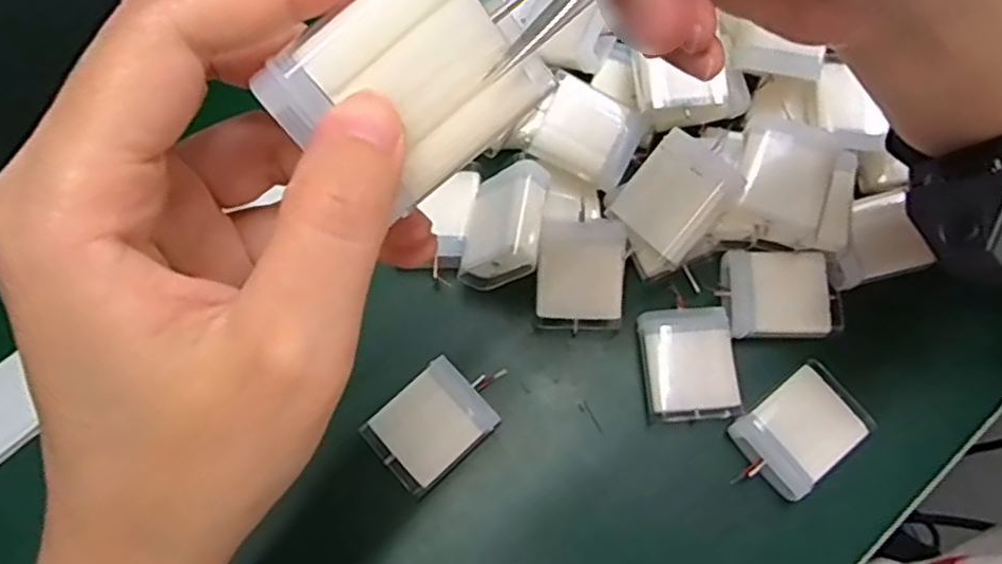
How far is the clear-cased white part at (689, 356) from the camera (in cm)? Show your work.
Edges: (681, 308), (697, 420)
Physical size ≈ 5.4 cm
Size in pixels = √((697 - 681)² + (420 - 308)²) = 113 px
Focal length ≈ 710 px
Distance from the camera = focal length × physical size / size in pixels = 710 × 5.4 / 113 = 33.9 cm
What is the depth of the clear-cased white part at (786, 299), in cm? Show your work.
Edges: (719, 293), (831, 293)
Physical size ≈ 5.4 cm
Size in pixels = 831 - 719 = 112 px
Distance from the camera = focal length × physical size / size in pixels = 710 × 5.4 / 112 = 34.2 cm
